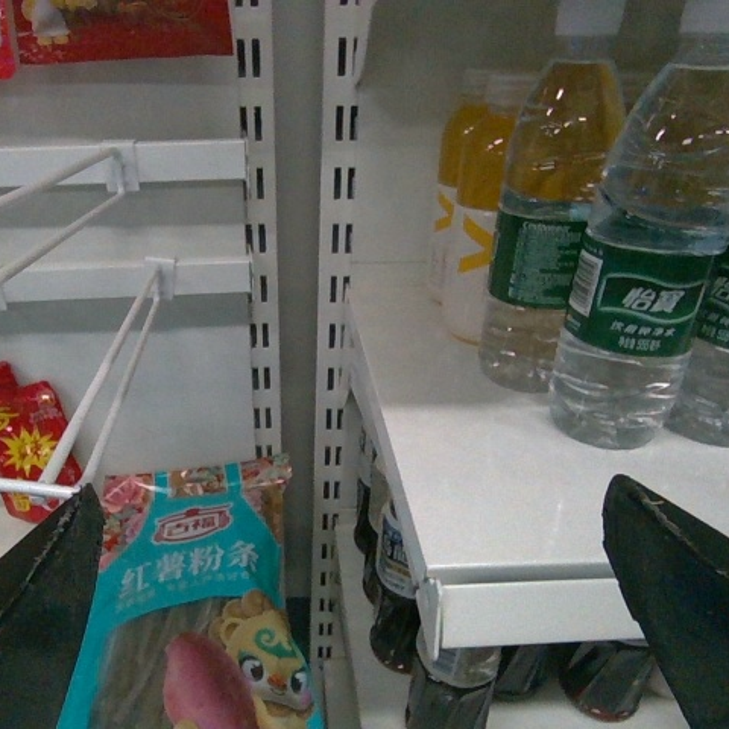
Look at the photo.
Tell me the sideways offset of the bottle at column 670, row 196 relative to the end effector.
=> Right: 165 millimetres.
